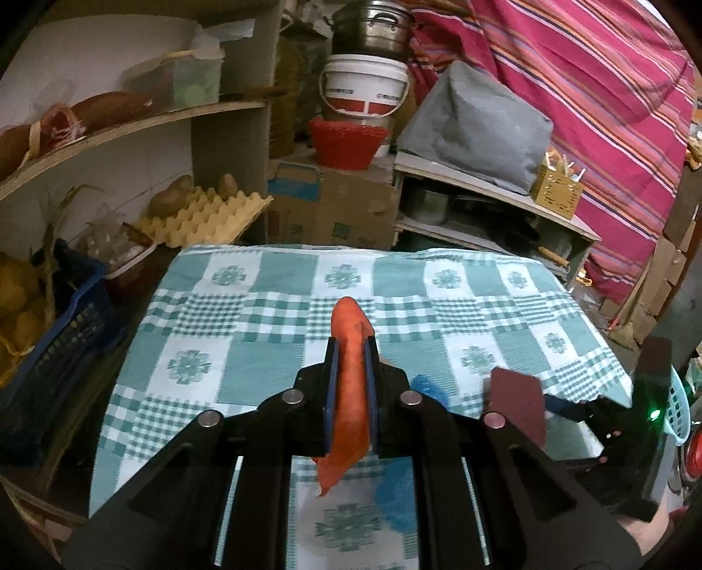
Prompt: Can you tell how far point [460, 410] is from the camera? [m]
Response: approx. 0.230 meters

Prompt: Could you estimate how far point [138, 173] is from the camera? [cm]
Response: approx. 46.8 centimeters

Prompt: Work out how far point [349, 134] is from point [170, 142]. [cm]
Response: approx. 49.2 centimeters

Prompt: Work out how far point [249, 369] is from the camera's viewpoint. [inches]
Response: approx. 9.5 inches

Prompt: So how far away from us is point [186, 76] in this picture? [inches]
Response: approx. 12.7 inches

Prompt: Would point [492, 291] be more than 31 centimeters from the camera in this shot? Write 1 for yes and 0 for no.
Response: 1

